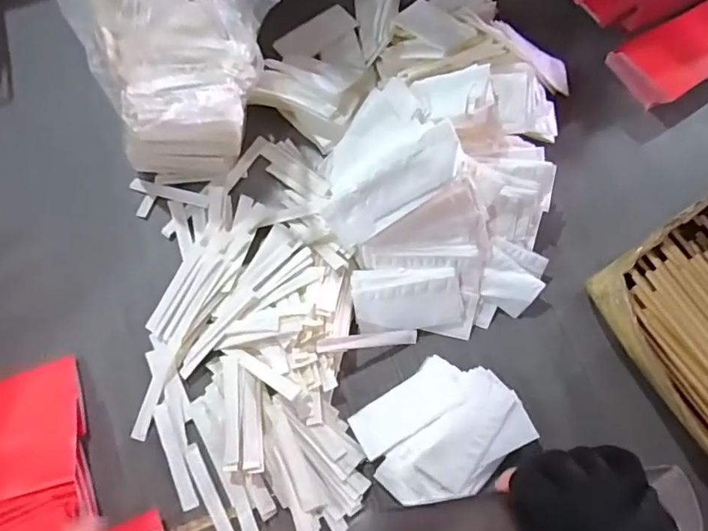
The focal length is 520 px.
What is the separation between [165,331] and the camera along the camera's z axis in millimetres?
496

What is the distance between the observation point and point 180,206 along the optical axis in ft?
1.80

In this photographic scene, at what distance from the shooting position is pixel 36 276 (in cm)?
53.7

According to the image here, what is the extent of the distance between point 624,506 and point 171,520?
0.35 metres

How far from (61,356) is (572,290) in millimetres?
475

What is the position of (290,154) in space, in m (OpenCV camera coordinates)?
(-0.063, -0.114, 0.564)

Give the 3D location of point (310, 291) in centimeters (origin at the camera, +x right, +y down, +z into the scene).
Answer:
(-3.7, 2.5, 47.2)

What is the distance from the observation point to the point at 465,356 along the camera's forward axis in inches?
18.07

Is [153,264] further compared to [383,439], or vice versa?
[153,264]

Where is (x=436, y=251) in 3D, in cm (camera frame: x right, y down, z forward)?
(7.6, -1.1, 46.7)

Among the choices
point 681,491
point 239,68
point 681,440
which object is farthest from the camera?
point 239,68

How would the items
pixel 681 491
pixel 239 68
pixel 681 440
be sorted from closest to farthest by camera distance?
pixel 681 491 < pixel 681 440 < pixel 239 68

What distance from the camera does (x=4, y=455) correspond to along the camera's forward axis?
451 mm

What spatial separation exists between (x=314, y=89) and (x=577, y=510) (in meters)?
0.45

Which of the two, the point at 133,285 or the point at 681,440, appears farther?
the point at 133,285

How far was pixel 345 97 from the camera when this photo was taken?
54.7 centimetres

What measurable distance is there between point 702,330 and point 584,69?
323 millimetres

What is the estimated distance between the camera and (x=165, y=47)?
52.9cm

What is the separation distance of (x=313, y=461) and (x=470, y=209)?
257 millimetres

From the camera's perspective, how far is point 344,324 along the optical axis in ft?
1.52

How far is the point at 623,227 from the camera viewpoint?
479 millimetres

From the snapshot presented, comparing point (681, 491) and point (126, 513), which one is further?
point (126, 513)

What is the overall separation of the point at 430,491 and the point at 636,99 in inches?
18.03
